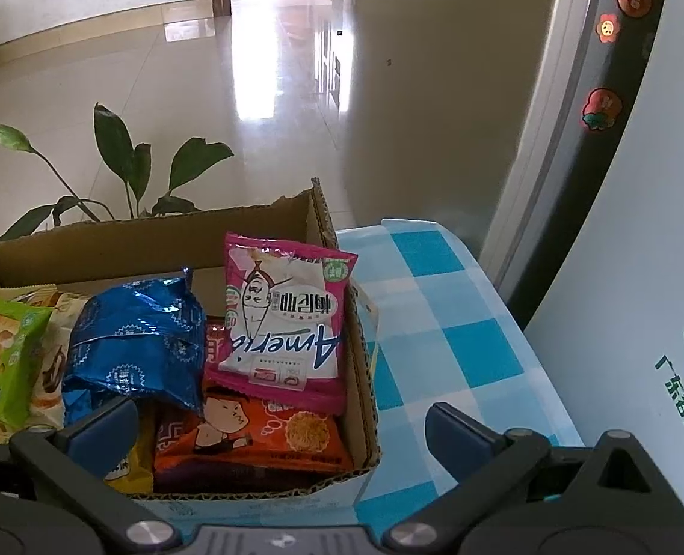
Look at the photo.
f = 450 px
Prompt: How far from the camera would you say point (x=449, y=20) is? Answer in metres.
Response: Maybe 0.373 m.

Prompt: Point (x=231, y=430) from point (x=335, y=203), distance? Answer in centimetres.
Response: 76.5 cm or so.

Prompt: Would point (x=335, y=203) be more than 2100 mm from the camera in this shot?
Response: No.

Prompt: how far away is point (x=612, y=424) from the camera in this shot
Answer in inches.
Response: Close to 13.0 in.

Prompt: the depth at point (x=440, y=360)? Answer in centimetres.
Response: Its depth is about 32.4 cm.

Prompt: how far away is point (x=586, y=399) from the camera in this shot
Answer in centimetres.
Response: I'd estimate 36.8 cm.

